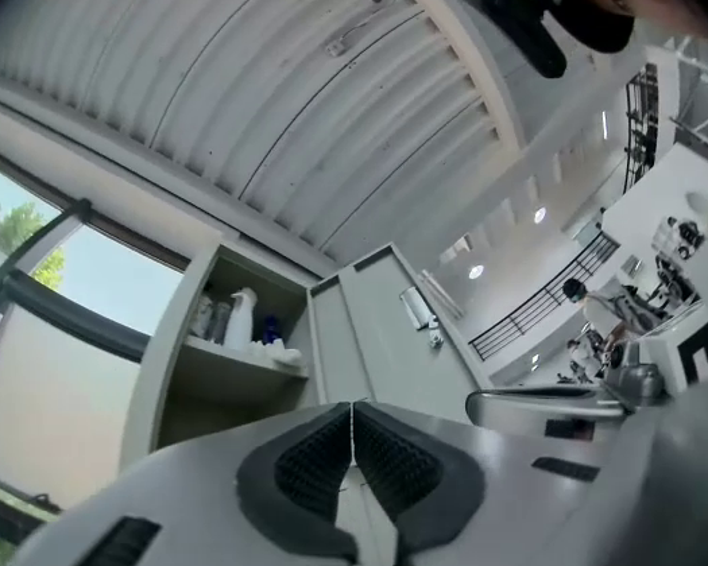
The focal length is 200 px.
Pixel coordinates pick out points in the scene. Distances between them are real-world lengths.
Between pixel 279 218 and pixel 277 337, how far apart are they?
1120 mm

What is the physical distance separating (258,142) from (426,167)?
1.160 metres

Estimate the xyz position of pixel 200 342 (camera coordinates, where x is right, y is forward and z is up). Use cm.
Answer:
(-25.3, 27.8, -9.3)

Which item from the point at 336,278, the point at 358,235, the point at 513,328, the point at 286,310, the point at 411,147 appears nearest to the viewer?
the point at 336,278

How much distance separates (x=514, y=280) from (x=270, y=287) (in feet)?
23.035

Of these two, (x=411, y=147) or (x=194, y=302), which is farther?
(x=411, y=147)

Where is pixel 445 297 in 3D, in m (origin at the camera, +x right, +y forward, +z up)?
(2.777, 5.885, -0.393)

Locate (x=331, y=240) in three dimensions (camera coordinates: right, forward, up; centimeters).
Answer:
(-18.2, 162.4, 34.2)

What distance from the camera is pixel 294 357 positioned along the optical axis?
373 mm

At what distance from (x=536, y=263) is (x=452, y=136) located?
5996 millimetres

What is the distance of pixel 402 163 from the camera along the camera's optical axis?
4.450 ft

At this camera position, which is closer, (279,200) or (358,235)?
(279,200)

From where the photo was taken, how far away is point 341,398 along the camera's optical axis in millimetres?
318

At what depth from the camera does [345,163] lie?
1284 mm

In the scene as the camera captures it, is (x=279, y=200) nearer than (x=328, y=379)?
No

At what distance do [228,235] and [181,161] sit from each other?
2.006ft

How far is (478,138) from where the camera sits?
4.269 ft

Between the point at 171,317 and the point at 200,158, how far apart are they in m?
1.358

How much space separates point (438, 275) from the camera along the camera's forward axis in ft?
18.871

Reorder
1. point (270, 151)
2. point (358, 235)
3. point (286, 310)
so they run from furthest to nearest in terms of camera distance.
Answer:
point (358, 235) → point (270, 151) → point (286, 310)

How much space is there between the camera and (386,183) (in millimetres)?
1428

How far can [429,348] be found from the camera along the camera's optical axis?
1.008ft

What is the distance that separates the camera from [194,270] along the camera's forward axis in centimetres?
30.4
